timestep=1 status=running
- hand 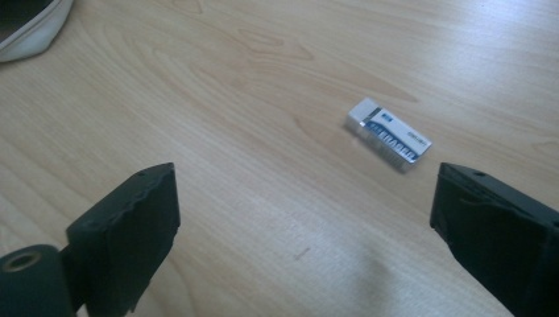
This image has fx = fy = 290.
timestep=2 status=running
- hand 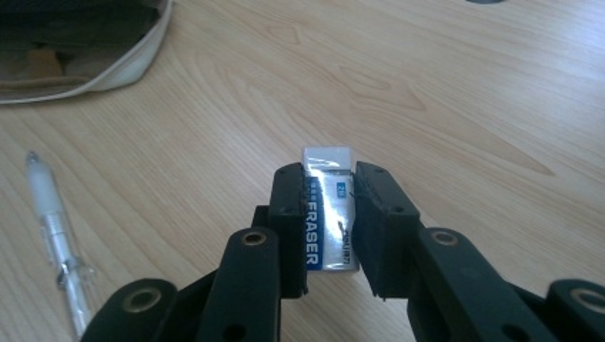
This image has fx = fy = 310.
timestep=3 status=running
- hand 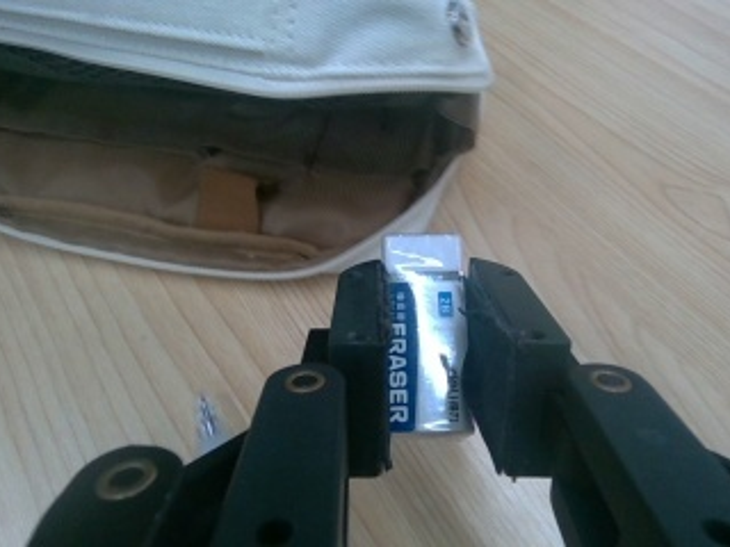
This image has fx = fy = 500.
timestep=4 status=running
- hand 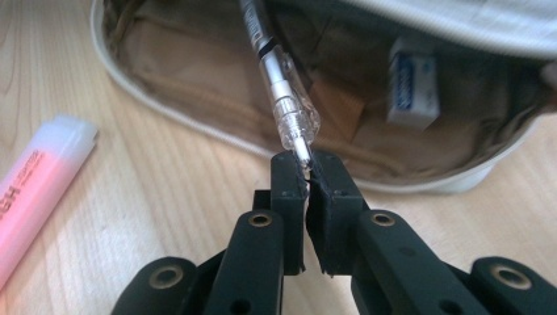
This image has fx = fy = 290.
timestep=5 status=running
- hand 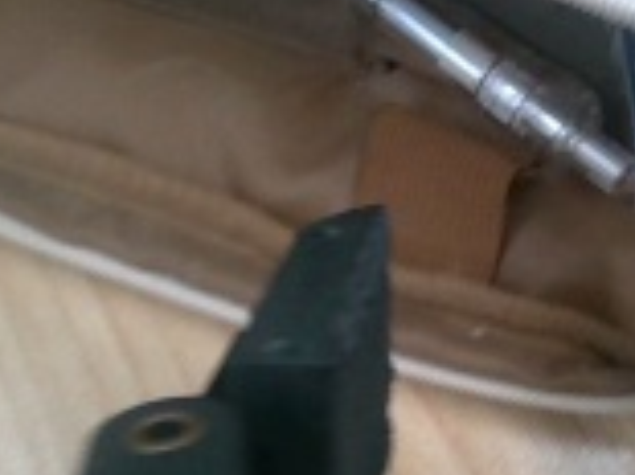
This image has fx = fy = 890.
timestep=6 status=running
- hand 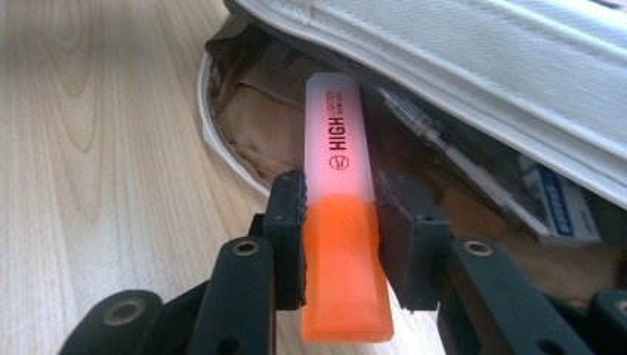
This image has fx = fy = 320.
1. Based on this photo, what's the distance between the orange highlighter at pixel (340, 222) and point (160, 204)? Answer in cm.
10.5
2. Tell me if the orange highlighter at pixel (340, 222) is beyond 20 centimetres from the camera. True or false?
false
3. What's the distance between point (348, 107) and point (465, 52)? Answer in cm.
4.2
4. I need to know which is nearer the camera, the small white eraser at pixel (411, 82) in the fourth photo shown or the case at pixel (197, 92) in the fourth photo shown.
small white eraser
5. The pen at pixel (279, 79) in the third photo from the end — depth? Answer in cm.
10.6
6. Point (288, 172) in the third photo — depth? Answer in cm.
18.5
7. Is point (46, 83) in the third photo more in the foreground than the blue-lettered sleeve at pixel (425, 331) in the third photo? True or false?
false
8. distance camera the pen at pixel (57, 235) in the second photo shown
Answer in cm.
16.3
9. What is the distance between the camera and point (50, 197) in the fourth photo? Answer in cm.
12.8
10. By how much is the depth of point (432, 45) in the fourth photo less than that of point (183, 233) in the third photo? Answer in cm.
4.5
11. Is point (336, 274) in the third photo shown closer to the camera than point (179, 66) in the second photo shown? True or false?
true
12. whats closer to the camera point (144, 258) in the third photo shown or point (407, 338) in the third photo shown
point (407, 338) in the third photo shown
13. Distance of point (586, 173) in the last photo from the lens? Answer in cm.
9.9
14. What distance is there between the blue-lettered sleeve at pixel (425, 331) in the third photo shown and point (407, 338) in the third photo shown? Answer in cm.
0.4
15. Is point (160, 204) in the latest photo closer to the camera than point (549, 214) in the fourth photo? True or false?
false
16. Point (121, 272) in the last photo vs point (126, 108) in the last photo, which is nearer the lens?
point (121, 272) in the last photo
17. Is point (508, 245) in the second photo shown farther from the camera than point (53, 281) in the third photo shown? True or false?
false
